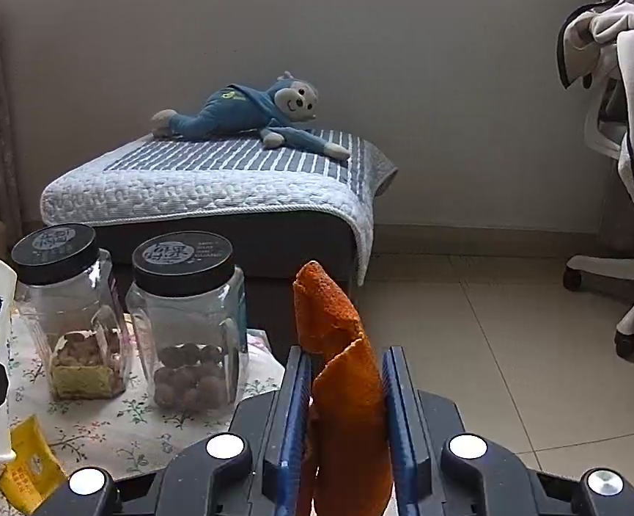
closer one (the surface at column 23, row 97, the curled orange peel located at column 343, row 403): The curled orange peel located at column 343, row 403.
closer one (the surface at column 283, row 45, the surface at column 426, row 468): The surface at column 426, row 468.
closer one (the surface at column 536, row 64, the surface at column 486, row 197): The surface at column 536, row 64.
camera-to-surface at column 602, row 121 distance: 959 millimetres.
